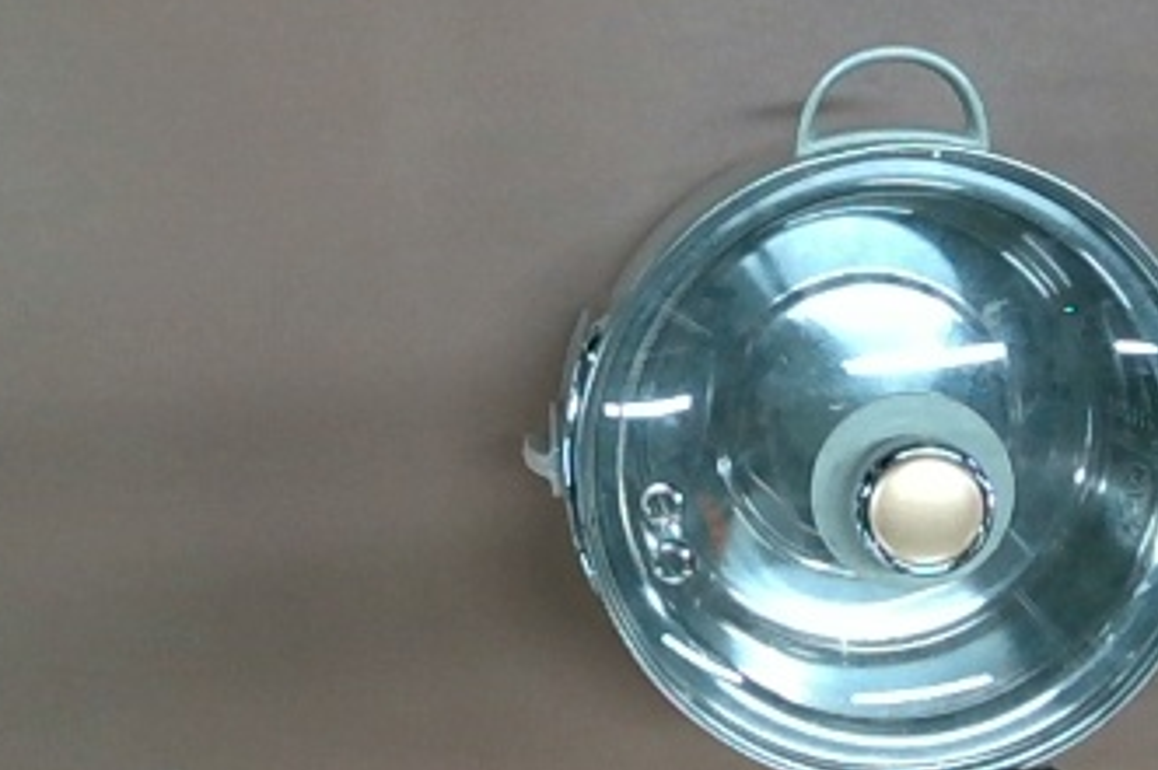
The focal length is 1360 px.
width of the pot seen at (879,456) in scene: 0.248 metres.
